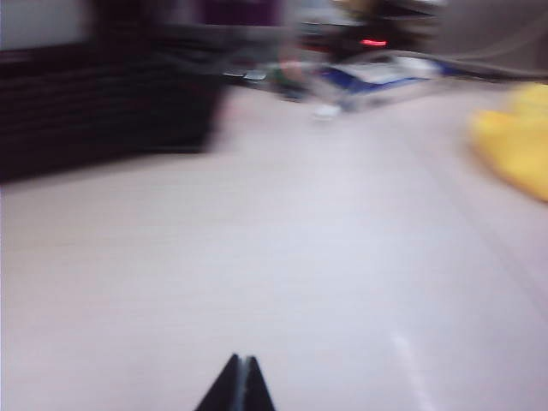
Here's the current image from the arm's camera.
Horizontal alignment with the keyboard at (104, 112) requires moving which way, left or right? The keyboard at (104, 112) is positioned to the gripper's left.
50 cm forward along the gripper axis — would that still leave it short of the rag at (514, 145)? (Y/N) N
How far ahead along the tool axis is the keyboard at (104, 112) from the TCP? The axial distance from the jaws to the keyboard at (104, 112) is 31.0 cm.
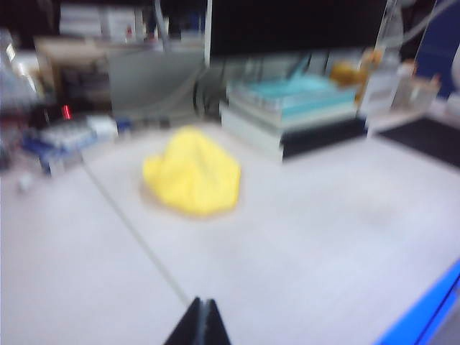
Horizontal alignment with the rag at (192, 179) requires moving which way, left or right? The rag at (192, 179) is positioned to the gripper's left.
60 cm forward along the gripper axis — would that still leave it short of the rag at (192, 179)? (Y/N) N
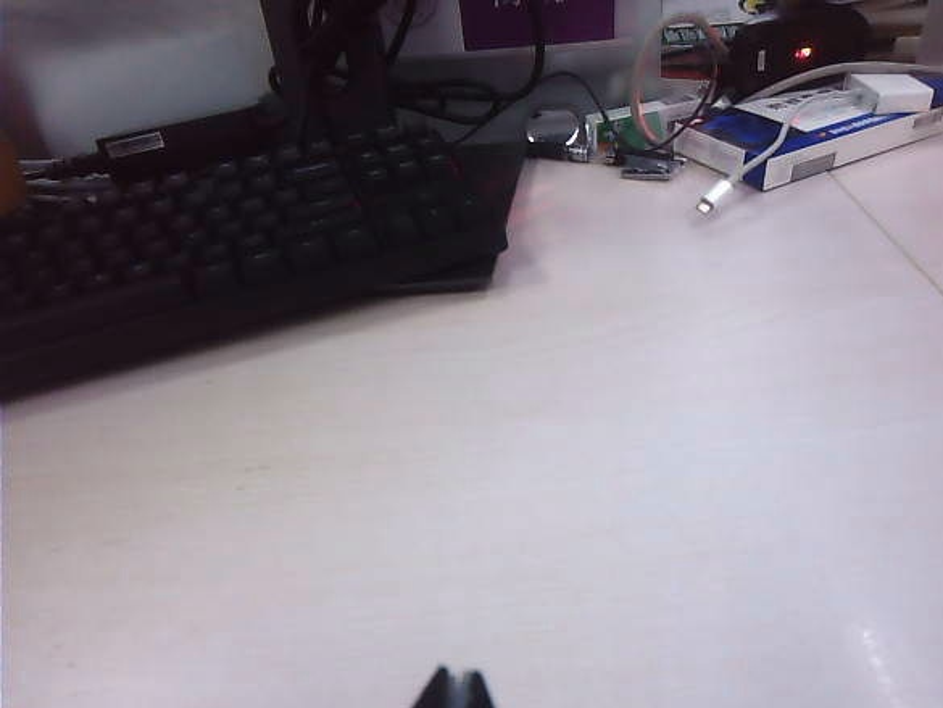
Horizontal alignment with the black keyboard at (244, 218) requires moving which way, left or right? The black keyboard at (244, 218) is positioned to the gripper's left.
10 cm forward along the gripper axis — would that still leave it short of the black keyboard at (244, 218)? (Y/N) Y
